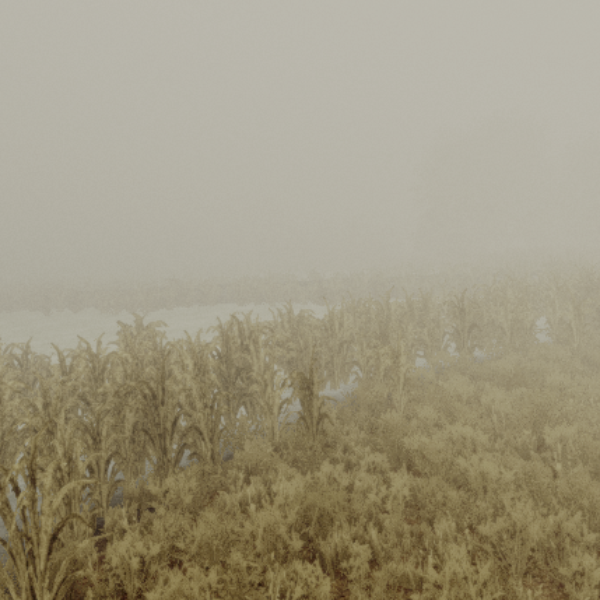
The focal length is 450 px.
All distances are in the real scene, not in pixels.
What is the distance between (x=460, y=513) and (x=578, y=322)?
7.38 m

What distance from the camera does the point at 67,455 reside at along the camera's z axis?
5382mm

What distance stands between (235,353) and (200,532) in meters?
4.13

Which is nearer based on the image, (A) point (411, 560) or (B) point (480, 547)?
(A) point (411, 560)

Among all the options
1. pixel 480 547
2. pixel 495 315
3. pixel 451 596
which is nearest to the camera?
pixel 451 596

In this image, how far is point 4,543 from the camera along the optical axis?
13.9 ft

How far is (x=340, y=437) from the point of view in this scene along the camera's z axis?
7005 millimetres

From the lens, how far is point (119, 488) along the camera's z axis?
704 centimetres

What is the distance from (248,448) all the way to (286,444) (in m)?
0.71

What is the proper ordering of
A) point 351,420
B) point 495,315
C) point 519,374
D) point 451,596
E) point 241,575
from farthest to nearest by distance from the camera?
point 495,315
point 519,374
point 351,420
point 241,575
point 451,596

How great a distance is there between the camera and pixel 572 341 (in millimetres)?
10572

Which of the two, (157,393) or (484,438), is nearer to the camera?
(484,438)

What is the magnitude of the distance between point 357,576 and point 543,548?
1.81 m

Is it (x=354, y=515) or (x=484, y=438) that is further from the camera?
(x=484, y=438)

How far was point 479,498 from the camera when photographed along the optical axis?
5.28m

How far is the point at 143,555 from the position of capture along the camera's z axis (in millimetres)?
4772

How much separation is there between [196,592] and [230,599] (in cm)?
38

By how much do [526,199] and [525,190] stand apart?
2.22 m

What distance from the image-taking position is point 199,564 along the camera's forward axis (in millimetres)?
4962
